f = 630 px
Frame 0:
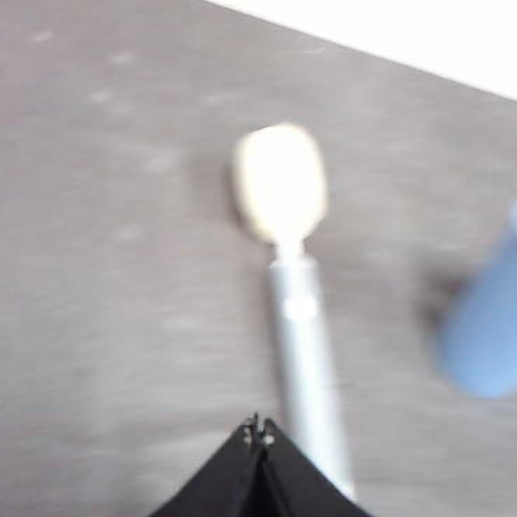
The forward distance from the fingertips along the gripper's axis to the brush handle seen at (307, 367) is 0.19 m.
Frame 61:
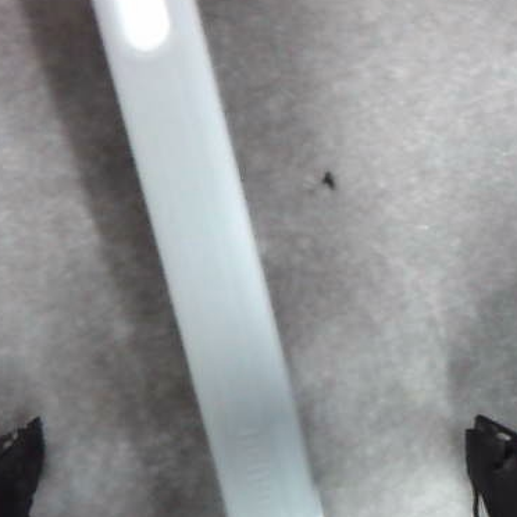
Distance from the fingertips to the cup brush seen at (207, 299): 0.03 m.
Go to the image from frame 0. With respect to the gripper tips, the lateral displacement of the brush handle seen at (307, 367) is 0.03 m to the right.
